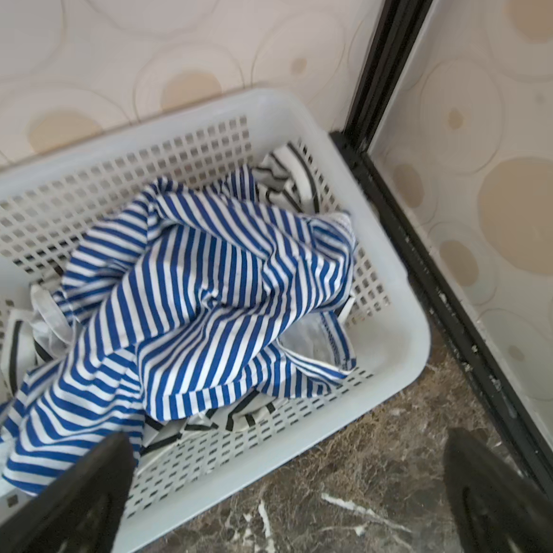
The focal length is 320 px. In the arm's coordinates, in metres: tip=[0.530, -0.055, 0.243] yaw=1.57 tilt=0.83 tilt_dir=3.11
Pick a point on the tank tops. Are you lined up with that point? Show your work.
Tank tops: at (208, 299)
Where the gripper would land if lowered vertically: (281, 419)
Offset right in the picture ~ -0.055 m
Offset up in the picture ~ 0.075 m
Picture right, in the arm's axes = (cos(yaw), sin(yaw)) = (cos(1.57), sin(1.57)) = (0.001, 1.000)
Picture up, in the arm's axes = (-sin(yaw), cos(yaw)) = (-1.000, 0.001)
Move = offset right * picture right + offset up * picture up = -0.055 * (0.001, 1.000) + 0.075 * (-1.000, 0.001) = (-0.075, -0.055) m
New position = tip + move = (0.530, -0.055) + (-0.075, -0.055) = (0.455, -0.110) m
Length of the move = sqrt((-0.075)**2 + (-0.055)**2) = 0.093 m
Lined up (within 0.02 m)? 0.093 >= 0.02, so no
